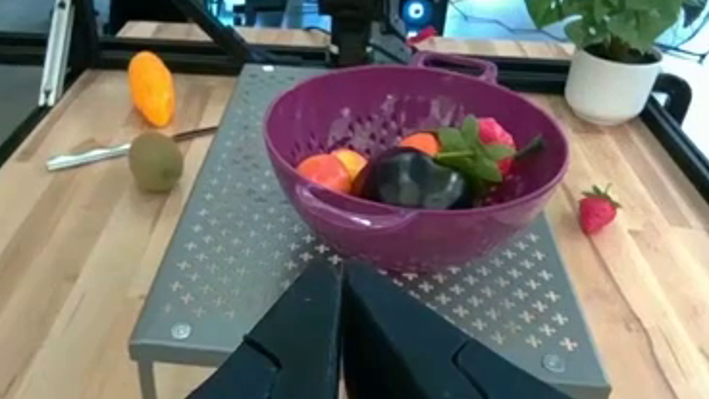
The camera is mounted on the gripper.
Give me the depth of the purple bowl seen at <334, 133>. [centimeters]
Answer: About 36.3 cm.
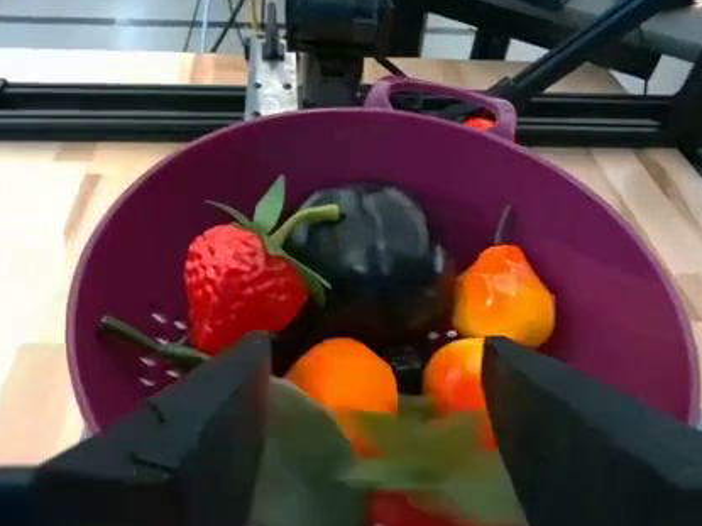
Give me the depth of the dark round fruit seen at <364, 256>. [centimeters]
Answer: About 16.1 cm.
